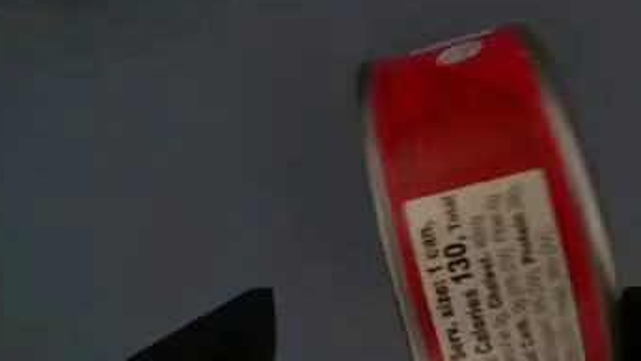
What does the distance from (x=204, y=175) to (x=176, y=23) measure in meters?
0.04

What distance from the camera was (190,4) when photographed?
179mm

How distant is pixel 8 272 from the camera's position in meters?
0.21

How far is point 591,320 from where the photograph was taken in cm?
8.5

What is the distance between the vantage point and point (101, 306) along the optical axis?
0.669 feet

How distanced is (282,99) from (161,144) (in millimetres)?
40

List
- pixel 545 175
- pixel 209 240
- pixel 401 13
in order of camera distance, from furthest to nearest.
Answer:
pixel 209 240 > pixel 401 13 > pixel 545 175

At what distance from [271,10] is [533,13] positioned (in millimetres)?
72

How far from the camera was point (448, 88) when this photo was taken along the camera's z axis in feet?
0.30

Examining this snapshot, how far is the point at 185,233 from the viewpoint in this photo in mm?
193

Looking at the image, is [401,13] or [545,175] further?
[401,13]

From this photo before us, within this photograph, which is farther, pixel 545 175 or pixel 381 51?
pixel 381 51

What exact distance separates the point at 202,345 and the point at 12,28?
14.9 centimetres

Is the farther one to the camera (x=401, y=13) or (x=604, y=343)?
(x=401, y=13)

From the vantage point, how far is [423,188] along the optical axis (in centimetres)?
8.8

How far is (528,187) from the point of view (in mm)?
84

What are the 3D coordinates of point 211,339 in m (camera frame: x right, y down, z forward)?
(-0.014, 0.021, 0.083)

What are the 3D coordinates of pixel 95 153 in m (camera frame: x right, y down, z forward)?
(-0.067, -0.008, 0.194)

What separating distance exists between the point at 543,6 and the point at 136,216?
0.13 meters

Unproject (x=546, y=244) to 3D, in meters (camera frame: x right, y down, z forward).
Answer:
(0.033, 0.009, 0.084)

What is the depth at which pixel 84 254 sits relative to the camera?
0.20m

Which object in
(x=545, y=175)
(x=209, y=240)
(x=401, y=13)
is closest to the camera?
(x=545, y=175)
